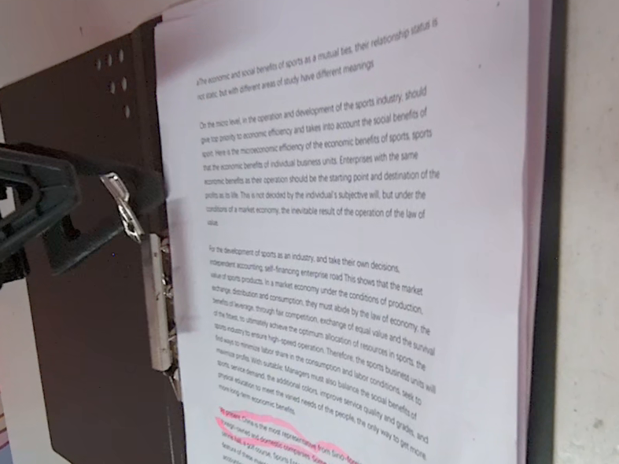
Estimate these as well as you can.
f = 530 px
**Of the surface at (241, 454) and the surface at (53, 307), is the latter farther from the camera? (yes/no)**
yes

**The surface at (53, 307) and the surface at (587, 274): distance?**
roughly 45.1 centimeters

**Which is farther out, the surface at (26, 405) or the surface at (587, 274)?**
the surface at (26, 405)

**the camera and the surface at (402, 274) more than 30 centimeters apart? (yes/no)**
no

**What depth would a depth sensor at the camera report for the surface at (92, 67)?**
roughly 38.2 centimeters

